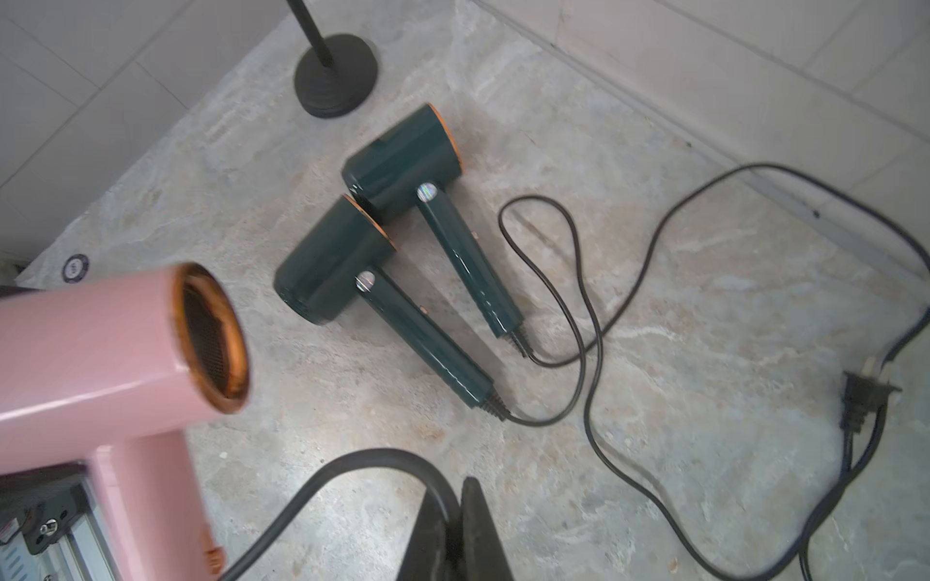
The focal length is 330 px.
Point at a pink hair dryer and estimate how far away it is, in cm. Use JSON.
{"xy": [124, 359], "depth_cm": 14.9}
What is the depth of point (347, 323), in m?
0.370
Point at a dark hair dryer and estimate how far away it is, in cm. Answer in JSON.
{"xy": [402, 172], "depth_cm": 33.2}
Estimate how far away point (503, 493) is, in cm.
30.4
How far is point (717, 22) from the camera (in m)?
0.284
